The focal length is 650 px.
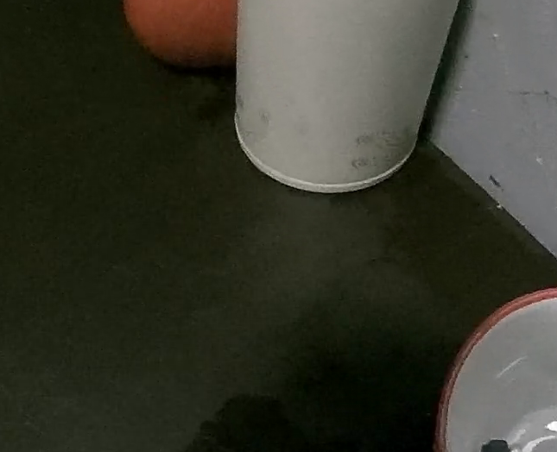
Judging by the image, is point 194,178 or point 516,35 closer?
point 516,35

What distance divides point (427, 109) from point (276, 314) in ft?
0.322

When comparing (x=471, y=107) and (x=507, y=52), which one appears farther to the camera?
(x=471, y=107)

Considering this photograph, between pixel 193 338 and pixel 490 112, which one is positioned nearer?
pixel 193 338

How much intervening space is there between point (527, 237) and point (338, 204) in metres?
0.066

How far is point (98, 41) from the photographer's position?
262mm

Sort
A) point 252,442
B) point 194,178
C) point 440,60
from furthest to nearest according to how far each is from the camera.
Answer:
point 194,178
point 440,60
point 252,442

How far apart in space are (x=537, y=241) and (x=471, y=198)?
0.028m

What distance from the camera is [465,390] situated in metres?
0.158

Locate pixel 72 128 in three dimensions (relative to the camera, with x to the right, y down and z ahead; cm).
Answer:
(-7.8, -3.7, 23.4)

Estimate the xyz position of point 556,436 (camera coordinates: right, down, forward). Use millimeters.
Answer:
(79, 61, 166)

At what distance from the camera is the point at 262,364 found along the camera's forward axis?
0.601ft

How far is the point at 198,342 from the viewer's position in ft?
0.612

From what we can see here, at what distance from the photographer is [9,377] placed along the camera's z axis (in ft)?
0.587

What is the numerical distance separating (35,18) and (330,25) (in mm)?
170

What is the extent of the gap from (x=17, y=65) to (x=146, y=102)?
67mm

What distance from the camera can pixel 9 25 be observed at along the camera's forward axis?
271mm

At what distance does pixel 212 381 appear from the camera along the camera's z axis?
0.180 meters

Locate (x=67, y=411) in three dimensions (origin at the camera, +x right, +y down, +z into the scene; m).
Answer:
(-0.062, 0.050, 0.174)

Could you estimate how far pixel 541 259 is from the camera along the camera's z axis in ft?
0.673

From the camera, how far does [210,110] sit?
0.239 m

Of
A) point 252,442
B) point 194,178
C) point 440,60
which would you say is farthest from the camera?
point 194,178

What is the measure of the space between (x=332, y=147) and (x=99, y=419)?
108mm
